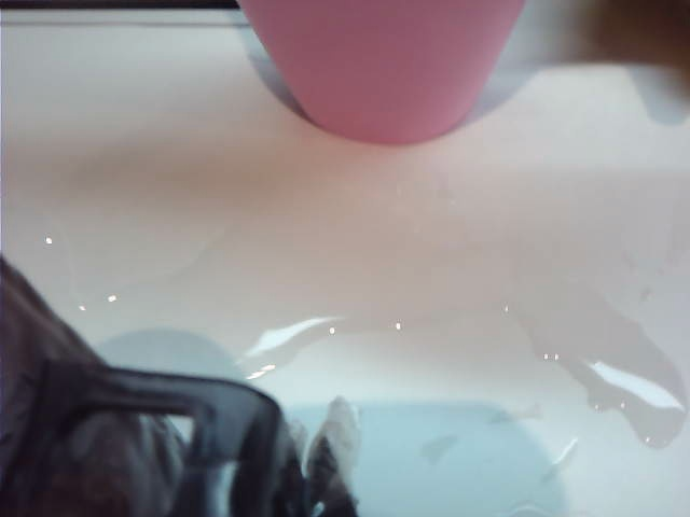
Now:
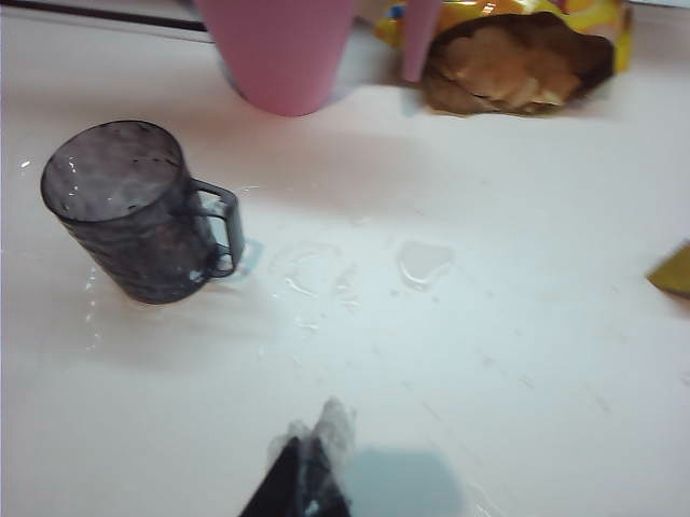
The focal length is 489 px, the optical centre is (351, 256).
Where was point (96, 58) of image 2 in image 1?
[34, 68]
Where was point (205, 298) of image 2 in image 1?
out of view
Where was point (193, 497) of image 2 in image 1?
out of view
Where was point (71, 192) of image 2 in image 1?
out of view
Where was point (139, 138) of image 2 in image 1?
out of view
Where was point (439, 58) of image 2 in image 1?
out of view
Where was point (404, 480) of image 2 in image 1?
out of view
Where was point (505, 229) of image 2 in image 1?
out of view
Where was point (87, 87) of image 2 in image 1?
[9, 119]
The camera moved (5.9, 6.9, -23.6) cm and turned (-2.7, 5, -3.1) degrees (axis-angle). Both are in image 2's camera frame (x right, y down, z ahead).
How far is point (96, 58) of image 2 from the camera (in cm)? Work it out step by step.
Match in image 1: (34, 68)
Lens distortion: small
Without the rotation = (34, 68) rotated by (2.7, -5, 3.1) degrees = (-26, 8)
Disparity in x = -26 - 96 = -122 px
Pixels from centre = -26 - 351 = -377 px
Depth = (focal length × move right - pixels from centre × move ahead) / disparity = (489 × 5.9 - (-377) × (-23.6)) / (-122) = (2885.1 - 8897.2) / (-122) = -6012.1 / (-122) = 49.3 cm
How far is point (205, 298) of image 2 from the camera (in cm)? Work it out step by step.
Match in image 1: out of view, so can't triangulate
Depth ≈ 34.5 cm
